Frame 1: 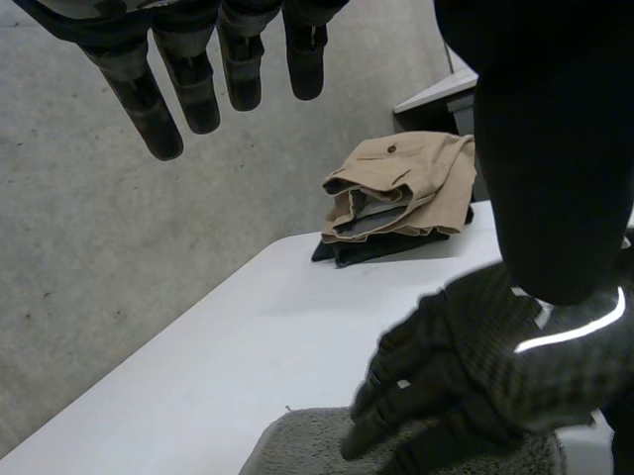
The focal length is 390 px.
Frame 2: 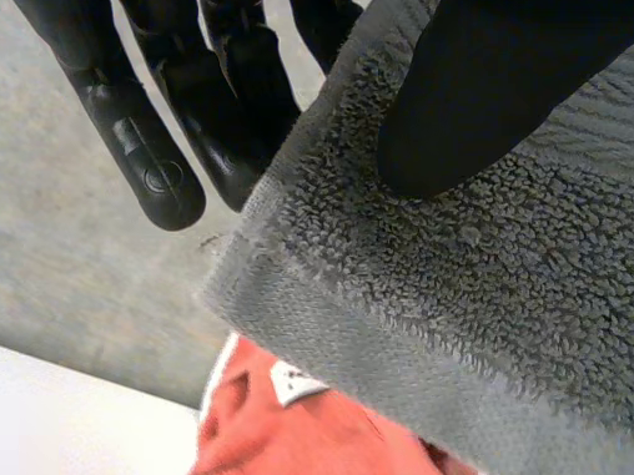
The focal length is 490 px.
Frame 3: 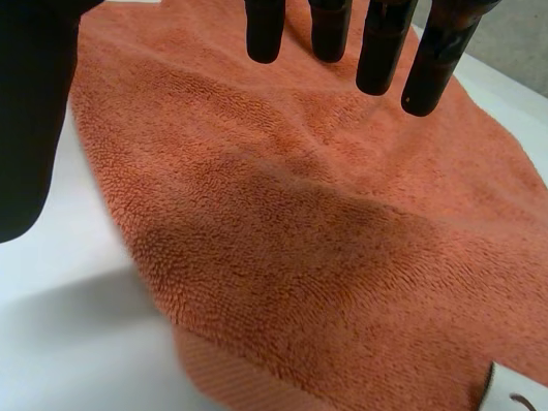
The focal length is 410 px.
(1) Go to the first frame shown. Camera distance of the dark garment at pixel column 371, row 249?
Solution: Its depth is about 26.1 inches.
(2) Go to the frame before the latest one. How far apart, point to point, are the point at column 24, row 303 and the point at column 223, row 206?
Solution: roughly 9.9 inches
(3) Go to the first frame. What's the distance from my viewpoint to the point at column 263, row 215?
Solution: 39.8 inches.
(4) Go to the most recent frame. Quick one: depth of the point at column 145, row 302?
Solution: The depth is 5.7 inches.
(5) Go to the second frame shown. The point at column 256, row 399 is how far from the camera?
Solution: It's roughly 13.1 inches from the lens.
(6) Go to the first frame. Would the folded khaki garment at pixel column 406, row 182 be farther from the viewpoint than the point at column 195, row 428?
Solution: Yes
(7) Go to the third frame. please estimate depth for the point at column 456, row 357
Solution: Approximately 6.6 inches.
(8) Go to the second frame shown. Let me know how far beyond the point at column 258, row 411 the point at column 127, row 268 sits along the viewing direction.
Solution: It's 9.2 inches deeper.
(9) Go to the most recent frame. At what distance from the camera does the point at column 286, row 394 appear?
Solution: The point at column 286, row 394 sits about 5.3 inches away.
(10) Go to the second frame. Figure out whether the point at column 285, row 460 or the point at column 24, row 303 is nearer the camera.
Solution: The point at column 285, row 460.
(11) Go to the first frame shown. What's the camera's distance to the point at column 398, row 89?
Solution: I'd say 70.5 inches.
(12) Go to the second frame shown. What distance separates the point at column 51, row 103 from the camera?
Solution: About 19.9 inches.
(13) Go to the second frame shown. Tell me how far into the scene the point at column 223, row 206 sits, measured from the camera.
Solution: That's 22.8 inches.
